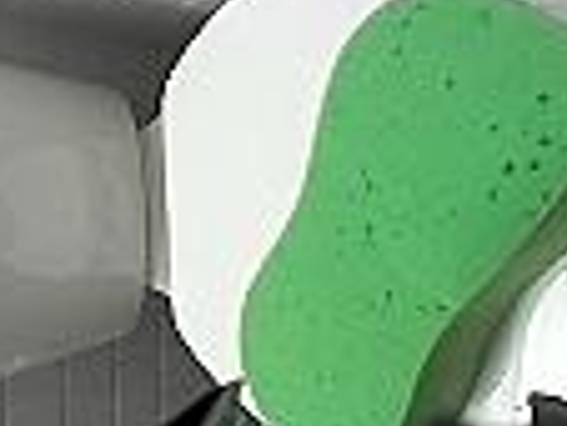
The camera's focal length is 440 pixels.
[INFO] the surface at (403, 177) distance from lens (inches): 7
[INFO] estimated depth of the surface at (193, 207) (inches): 16
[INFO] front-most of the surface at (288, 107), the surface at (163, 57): surface at (288, 107)
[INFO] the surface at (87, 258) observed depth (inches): 20
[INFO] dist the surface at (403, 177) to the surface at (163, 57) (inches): 25
